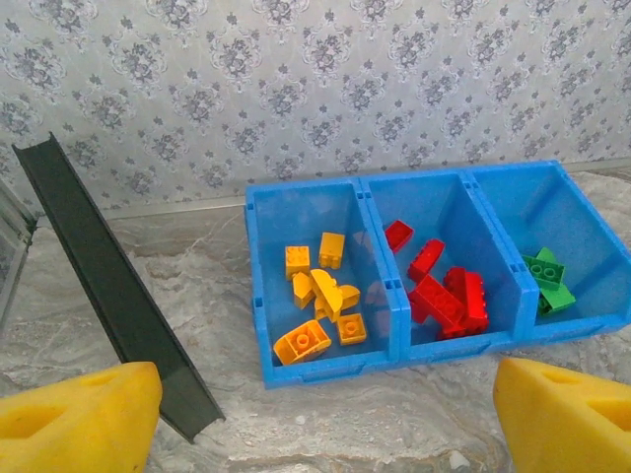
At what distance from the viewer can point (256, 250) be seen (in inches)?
17.64

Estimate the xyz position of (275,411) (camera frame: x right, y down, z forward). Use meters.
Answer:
(-0.052, 0.202, 0.447)

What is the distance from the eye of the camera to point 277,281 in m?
0.548

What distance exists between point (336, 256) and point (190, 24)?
33.9cm

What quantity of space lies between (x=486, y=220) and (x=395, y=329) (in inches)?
7.58

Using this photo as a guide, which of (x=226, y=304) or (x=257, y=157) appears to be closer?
(x=226, y=304)

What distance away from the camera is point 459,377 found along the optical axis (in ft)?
1.576

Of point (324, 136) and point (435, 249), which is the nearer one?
point (435, 249)

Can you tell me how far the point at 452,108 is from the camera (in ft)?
2.003

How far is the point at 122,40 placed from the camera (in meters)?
0.446

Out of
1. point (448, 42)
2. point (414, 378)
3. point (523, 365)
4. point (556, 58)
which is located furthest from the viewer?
point (556, 58)

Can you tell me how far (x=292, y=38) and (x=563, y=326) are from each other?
1.597 feet

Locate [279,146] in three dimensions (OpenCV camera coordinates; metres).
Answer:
(-0.064, -0.142, 0.606)

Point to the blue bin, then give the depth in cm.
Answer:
(325, 368), 42.5 cm

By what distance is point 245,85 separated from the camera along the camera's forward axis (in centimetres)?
51.7

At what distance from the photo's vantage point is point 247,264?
56.9cm

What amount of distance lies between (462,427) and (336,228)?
12.03 inches

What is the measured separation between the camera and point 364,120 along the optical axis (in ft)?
1.963
